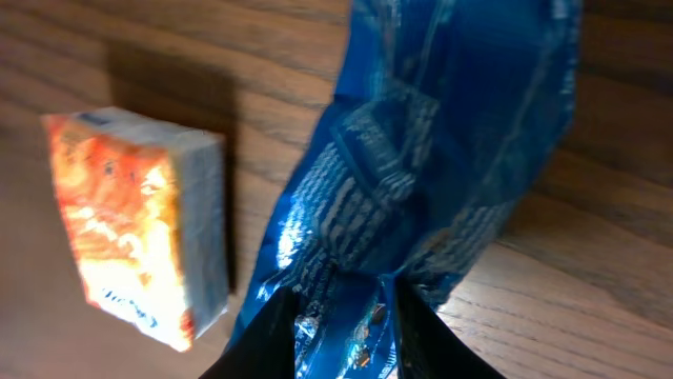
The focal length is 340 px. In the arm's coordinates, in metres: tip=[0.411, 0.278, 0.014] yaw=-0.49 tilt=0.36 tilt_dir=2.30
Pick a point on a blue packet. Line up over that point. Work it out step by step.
Blue packet: at (445, 121)
Where the gripper would land: (332, 313)
Gap right in the image ≈ 0.024 m
Gap up in the image ≈ 0.053 m
Image right, in the arm's axes = (cos(yaw), sin(yaw)) = (cos(-0.49), sin(-0.49)) = (0.882, -0.471)
Image up, in the arm's axes = (-sin(yaw), cos(yaw)) = (0.471, 0.882)
Move = gap right * image right + gap up * image up = 0.024 * (0.882, -0.471) + 0.053 * (0.471, 0.882) = (0.046, 0.035) m
Goal = tip + move = (0.411, 0.278) + (0.046, 0.035) = (0.457, 0.313) m
Length of the move = sqrt(0.046^2 + 0.035^2) = 0.058 m
Already lined up (within 0.02 m)? 0.058 >= 0.02, so no
